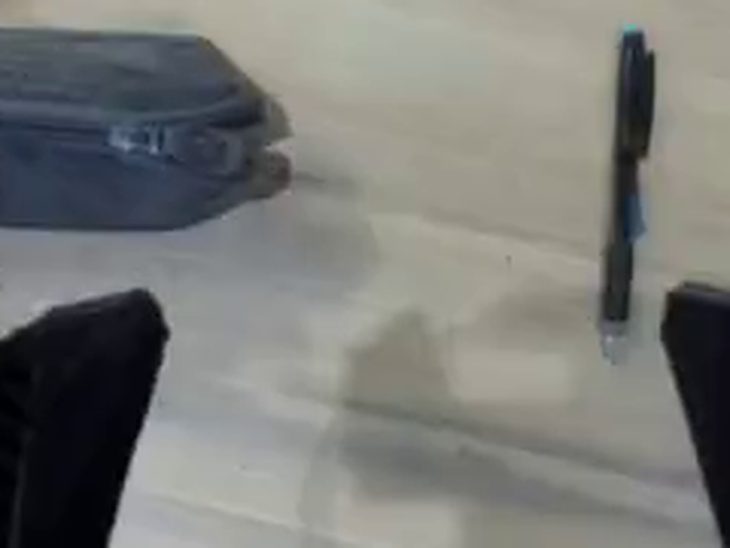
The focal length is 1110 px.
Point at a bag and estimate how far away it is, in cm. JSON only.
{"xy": [22, 129], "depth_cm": 40.0}
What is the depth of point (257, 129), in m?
0.463
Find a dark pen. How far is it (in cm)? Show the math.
Position in the image: (640, 59)
Endpoints: (614, 360), (640, 33)
Size in pixels = sqrt((640 - 614)^2 + (360 - 33)^2) = 328 px
True size ≈ 14.4 cm
Distance = focal length * true size / size in pixels = 1110 * 14.4 / 328 = 48.7 cm
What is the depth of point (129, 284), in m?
0.489
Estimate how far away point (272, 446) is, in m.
0.484
